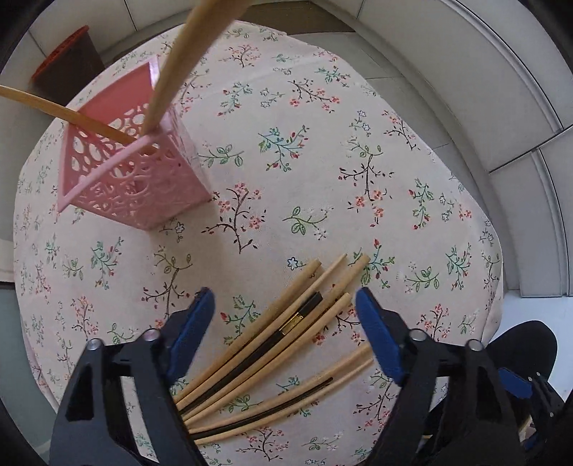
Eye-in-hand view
[INFO] the loose chopsticks at (275,333) depth (from camera): 6.2 in
[INFO] the spot at pixel (183,229) to the loose chopsticks at (275,333) dist: 4.4 in
[INFO] depth of the spot at pixel (314,332): 6.3 in
[INFO] depth to the spot at pixel (370,64): 22.3 in
